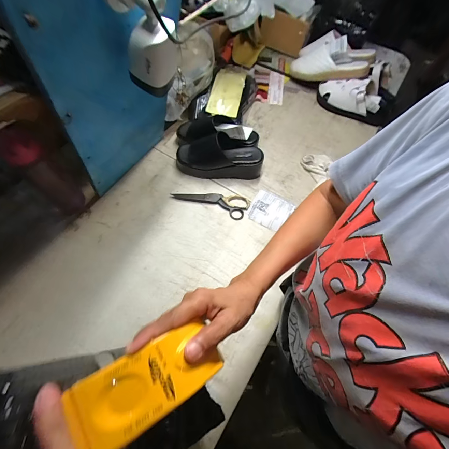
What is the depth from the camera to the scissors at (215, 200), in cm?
65.6
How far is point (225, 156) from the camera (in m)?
0.62
